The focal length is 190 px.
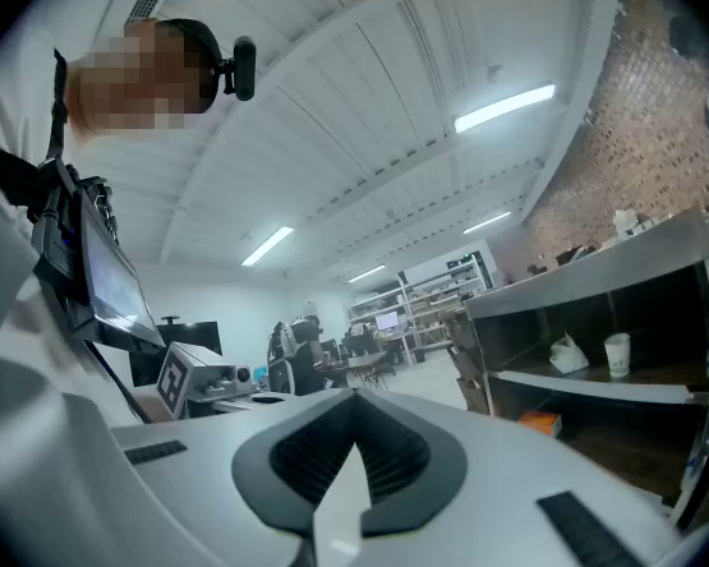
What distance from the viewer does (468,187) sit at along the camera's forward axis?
270.9cm

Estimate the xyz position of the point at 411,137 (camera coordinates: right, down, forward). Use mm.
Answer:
(610, -1580, 1756)

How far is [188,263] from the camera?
98.27 inches

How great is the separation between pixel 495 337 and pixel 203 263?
373.7 centimetres

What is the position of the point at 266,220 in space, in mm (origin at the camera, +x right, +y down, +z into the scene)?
(-1225, -885, 2497)

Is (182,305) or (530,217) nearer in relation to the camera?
(182,305)

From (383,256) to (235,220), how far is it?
10.444 ft

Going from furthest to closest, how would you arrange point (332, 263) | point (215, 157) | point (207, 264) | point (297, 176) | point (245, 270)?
point (332, 263), point (245, 270), point (207, 264), point (297, 176), point (215, 157)

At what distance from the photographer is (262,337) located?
314.2cm

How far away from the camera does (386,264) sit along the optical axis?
14.651 feet

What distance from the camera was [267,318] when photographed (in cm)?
338.4

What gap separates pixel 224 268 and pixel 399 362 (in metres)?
3.827

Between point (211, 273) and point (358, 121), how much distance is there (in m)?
3.038

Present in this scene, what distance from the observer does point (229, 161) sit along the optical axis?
1469 millimetres

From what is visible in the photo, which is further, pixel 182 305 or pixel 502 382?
pixel 182 305

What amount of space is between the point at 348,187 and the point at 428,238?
2467mm

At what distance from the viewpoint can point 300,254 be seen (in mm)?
3755

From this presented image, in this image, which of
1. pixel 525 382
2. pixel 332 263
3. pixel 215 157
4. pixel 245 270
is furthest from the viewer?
pixel 332 263

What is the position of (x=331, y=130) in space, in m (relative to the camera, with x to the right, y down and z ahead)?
(-0.216, -1.419, 1.529)

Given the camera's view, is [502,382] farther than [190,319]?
No

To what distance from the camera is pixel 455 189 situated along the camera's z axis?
273.3 centimetres

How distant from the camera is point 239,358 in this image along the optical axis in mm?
2636

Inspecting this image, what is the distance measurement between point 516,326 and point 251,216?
2860 mm
